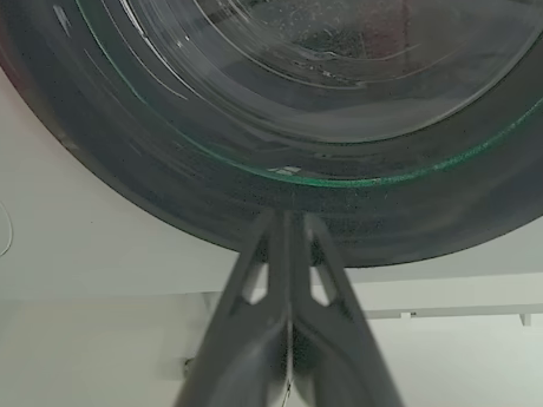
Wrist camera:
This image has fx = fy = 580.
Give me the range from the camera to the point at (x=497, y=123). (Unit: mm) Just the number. 376
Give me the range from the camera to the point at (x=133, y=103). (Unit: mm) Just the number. 399
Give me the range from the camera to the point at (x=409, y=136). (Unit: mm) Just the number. 396
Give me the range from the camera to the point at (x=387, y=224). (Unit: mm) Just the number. 399
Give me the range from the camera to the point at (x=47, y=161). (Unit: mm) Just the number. 472
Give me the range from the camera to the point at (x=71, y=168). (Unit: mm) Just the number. 474
